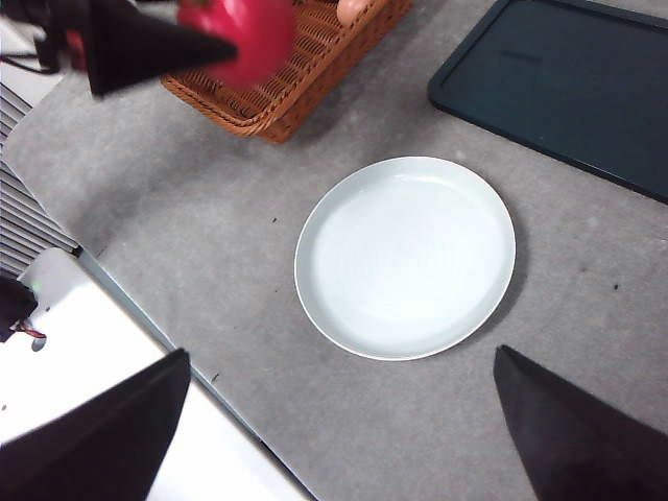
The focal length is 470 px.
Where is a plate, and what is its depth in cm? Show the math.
Location: (406, 256)
Edges: (294, 258), (515, 258)
Span in pixels = 515 - 294 = 221 px
Actual span ≈ 18.5 cm
Distance from the camera = focal length * actual span / span in pixels = 470 * 18.5 / 221 = 39.3 cm
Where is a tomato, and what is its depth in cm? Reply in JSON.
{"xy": [241, 31], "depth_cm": 29.1}
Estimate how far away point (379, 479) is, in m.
0.34
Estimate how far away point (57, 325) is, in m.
0.50
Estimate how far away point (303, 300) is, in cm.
40.2
